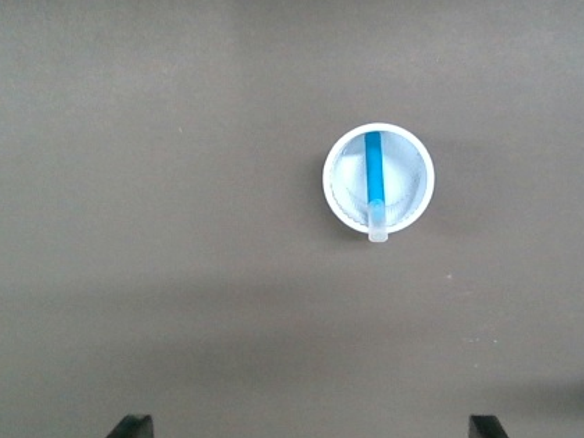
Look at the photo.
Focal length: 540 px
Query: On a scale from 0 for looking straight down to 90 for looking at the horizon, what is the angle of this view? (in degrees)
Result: 13°
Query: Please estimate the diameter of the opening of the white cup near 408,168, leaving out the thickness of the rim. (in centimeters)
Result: 8.1 cm
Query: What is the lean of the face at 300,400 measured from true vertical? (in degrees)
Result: 90°
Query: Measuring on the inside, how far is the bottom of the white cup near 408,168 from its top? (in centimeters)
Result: 9.8 cm
